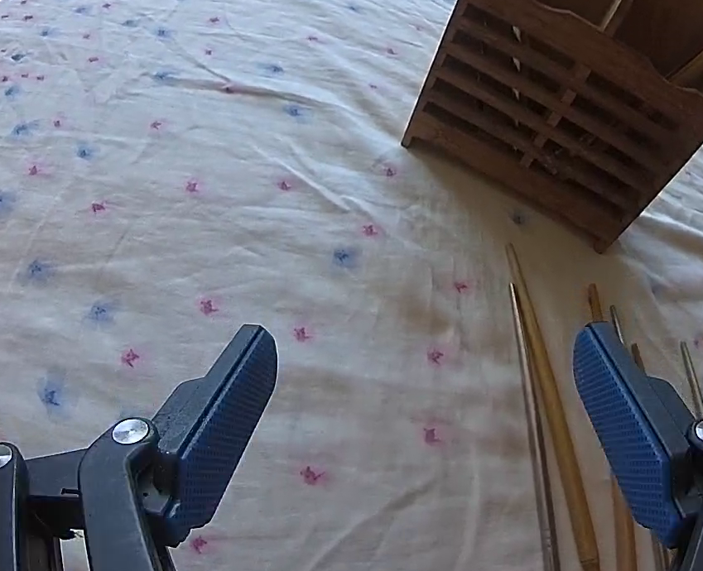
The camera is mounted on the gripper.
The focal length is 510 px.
**Straight-line distance, the chopsticks at x=556, y=415 to the spot at pixel x=32, y=142? In centimetres, please.**
28.1 centimetres.

**Depth-wise, which is further back, the spot at pixel x=0, y=288 or the holder at x=570, y=101?**
The holder at x=570, y=101.

**how far the spot at pixel x=0, y=288 from the spot at pixel x=659, y=125
In centimetres, please.**
31.1 centimetres.

**What's the depth to the chopsticks at x=556, y=415? In centimetres, please.**
21.0 centimetres.

**Less than 10 centimetres from the camera: is that where the spot at pixel x=509, y=535 is? Answer yes or no.**
No.

**which is nearer, the spot at pixel x=332, y=216 or the spot at pixel x=43, y=352**
The spot at pixel x=43, y=352.

**Can you tell if the spot at pixel x=359, y=365 is more than 50 centimetres away from the camera? Answer yes or no.**
No.

